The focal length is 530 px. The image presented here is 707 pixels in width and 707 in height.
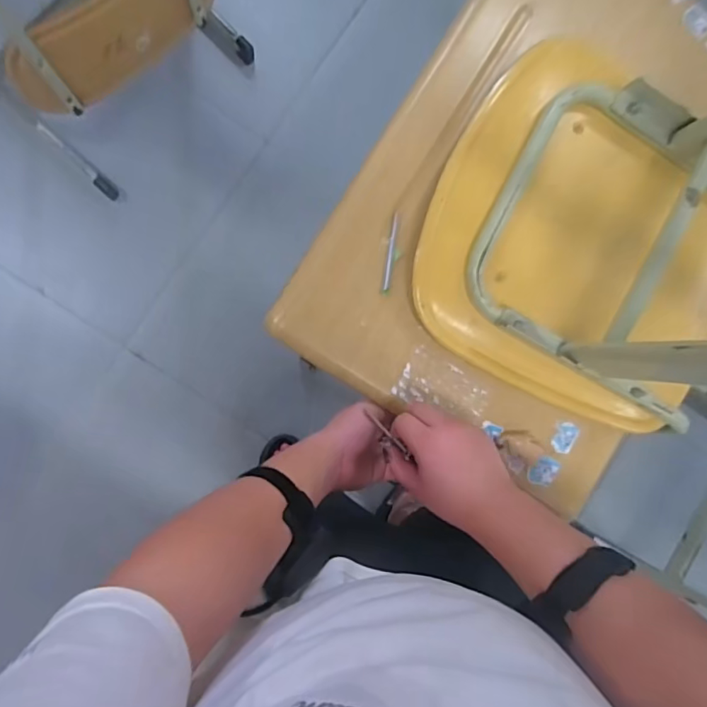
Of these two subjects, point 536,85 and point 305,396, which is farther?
point 305,396

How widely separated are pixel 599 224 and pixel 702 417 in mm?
1254

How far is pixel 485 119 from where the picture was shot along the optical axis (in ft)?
1.822

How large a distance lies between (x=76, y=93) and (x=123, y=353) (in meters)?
0.617

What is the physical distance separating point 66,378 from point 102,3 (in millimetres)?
831

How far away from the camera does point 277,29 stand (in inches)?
55.45

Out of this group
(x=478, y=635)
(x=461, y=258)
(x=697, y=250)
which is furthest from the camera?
(x=697, y=250)

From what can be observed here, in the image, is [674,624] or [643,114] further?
[643,114]

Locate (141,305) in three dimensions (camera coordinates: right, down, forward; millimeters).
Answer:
(-514, -116, 1288)

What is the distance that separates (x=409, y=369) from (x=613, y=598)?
11.20 inches

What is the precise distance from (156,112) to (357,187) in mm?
952

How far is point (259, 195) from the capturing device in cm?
132.8

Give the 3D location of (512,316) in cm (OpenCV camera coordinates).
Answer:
(16.0, -3.7, 54.0)

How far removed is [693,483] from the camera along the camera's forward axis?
61.73 inches

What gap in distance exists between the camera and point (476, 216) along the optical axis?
21.63 inches

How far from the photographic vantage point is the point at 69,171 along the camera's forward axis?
1.252 meters

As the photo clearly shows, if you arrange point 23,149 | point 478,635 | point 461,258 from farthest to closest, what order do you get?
point 23,149 → point 461,258 → point 478,635

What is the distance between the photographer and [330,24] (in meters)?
1.418

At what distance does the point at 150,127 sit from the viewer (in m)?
1.280

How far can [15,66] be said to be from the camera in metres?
0.742

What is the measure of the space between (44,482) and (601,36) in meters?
1.423

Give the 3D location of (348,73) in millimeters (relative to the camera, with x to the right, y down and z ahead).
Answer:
(-14, -717, 1394)
